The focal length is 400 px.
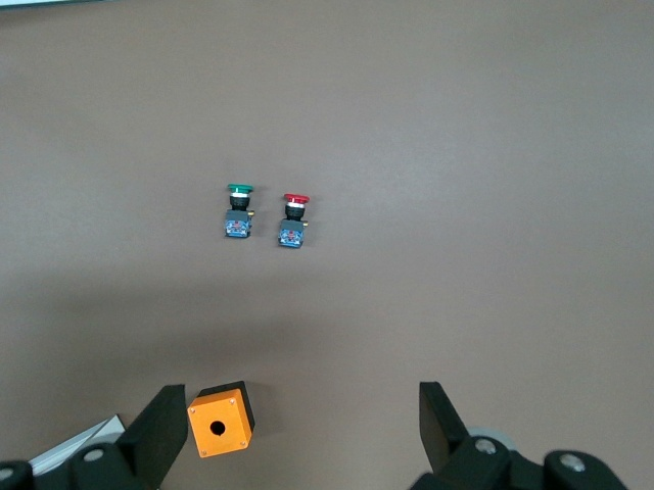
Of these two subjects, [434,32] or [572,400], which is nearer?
[434,32]

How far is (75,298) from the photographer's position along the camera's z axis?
2.027 ft

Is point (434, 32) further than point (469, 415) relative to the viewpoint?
No

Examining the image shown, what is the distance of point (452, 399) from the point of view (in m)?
0.63

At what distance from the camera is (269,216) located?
0.61m

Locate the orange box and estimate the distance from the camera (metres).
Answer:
(219, 419), 0.566 metres

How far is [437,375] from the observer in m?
0.63

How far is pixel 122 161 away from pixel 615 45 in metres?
0.77

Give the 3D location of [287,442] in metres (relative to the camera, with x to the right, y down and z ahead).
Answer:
(-0.068, 0.318, 0.637)

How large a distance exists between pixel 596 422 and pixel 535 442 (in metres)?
0.10

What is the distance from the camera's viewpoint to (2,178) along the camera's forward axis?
603mm

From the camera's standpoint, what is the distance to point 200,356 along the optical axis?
24.62 inches

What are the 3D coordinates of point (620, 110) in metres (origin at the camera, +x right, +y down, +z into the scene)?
(0.446, -0.209, 0.600)

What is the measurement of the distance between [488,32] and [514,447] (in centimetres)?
65.7

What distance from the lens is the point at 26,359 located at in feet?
2.05

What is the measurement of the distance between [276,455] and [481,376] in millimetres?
356

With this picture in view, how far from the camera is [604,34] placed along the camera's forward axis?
59.1cm
